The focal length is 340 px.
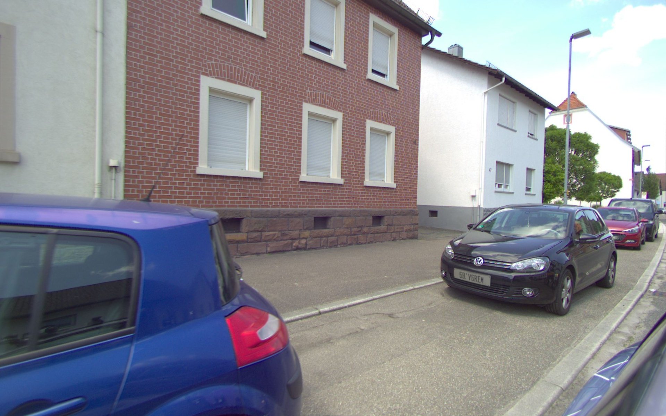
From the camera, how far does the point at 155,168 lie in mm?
6171

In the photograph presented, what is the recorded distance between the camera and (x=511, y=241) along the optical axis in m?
5.02

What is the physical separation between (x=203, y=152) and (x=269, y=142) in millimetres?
1554

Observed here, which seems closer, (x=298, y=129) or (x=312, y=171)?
(x=298, y=129)

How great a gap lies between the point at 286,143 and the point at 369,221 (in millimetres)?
3436

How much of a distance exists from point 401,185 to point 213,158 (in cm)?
623

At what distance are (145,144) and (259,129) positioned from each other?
2359 mm

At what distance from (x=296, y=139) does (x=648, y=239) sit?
14860 millimetres

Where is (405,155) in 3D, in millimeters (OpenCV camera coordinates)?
(2508, -1505, 11192)

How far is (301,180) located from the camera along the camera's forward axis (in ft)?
27.4

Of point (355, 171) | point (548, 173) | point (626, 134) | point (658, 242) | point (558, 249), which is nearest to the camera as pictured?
point (558, 249)

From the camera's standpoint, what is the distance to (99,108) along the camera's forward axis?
5.52 metres

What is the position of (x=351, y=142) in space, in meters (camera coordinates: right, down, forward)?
(0.64, -1.64, 9.50)

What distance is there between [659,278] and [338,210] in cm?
714

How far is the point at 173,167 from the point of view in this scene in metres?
6.37

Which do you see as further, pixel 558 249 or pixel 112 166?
pixel 112 166

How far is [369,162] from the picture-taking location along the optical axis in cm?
1009

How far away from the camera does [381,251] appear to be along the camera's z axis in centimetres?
869

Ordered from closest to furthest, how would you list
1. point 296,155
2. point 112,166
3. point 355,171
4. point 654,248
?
point 112,166 < point 296,155 < point 355,171 < point 654,248

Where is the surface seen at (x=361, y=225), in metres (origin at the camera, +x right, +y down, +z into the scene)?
(0.95, 0.59, 9.84)

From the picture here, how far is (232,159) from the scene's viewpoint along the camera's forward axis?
24.0ft

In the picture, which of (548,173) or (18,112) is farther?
(548,173)

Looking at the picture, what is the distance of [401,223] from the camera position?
1105 centimetres
